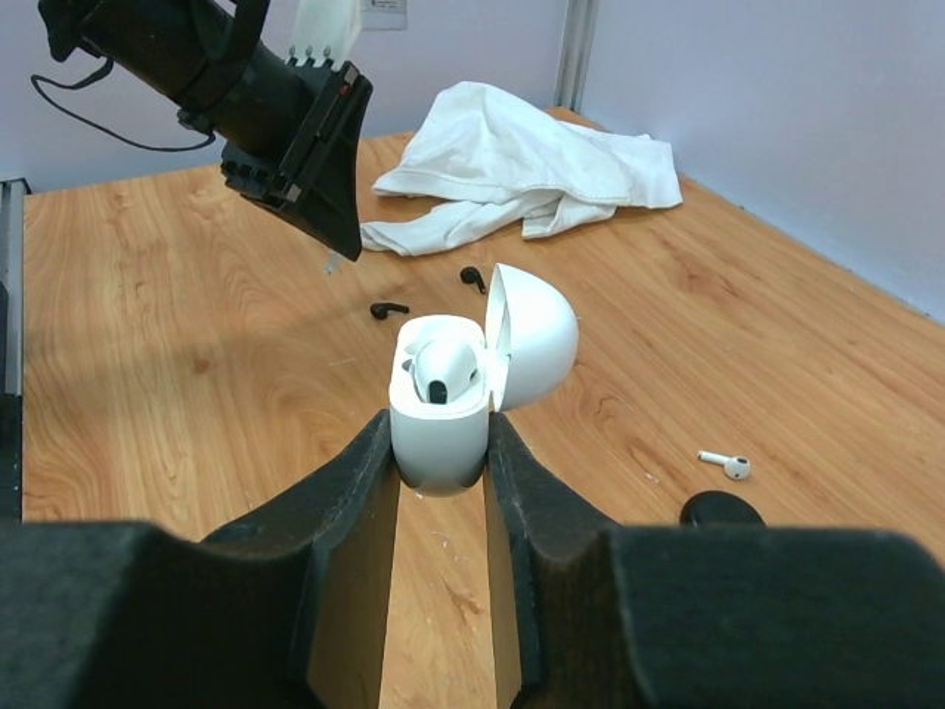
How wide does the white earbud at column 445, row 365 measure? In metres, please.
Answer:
0.013
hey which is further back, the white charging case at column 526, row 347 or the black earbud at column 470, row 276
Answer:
black earbud
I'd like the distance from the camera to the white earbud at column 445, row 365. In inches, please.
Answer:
4.5
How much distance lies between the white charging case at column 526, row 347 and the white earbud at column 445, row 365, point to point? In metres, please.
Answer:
0.017
